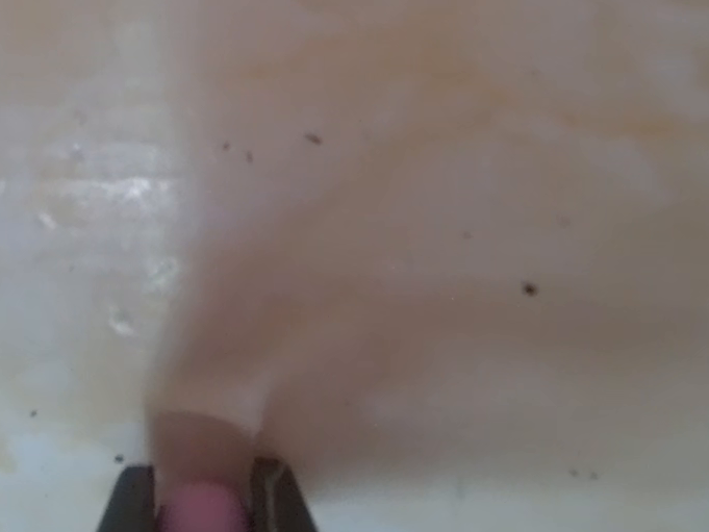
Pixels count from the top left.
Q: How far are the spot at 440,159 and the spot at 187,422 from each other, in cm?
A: 5.0 centimetres
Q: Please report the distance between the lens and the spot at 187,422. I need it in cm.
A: 9.9 centimetres
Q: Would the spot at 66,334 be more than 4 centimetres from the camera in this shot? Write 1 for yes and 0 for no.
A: 1
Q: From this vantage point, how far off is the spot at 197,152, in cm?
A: 7.4 centimetres
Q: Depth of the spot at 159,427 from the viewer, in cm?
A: 10.0 centimetres
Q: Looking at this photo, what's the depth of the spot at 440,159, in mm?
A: 74 millimetres
